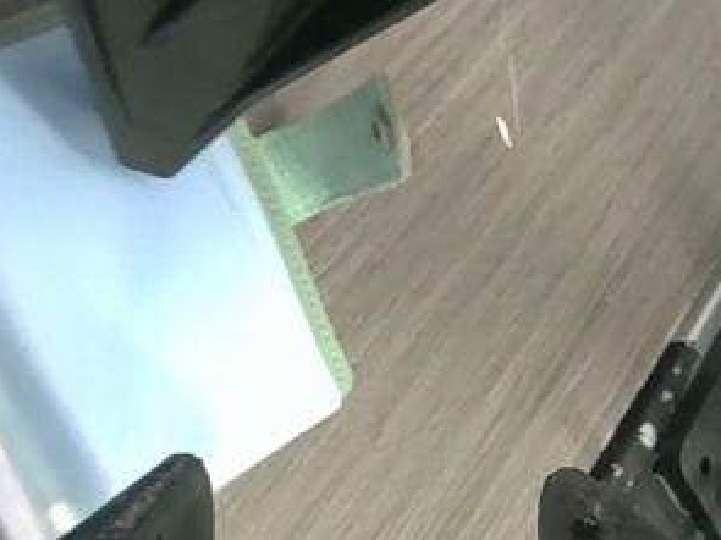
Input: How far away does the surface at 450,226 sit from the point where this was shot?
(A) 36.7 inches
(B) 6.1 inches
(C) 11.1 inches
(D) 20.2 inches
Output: (C) 11.1 inches
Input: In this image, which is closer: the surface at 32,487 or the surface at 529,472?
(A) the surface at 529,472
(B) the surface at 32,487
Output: (B) the surface at 32,487
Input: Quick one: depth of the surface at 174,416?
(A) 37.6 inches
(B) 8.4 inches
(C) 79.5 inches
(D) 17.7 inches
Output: (B) 8.4 inches
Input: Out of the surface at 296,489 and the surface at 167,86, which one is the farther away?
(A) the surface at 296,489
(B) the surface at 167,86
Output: (A) the surface at 296,489
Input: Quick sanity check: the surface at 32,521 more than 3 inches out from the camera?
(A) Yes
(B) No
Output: (A) Yes
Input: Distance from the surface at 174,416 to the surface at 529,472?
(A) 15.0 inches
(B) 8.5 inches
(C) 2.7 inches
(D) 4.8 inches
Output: (D) 4.8 inches
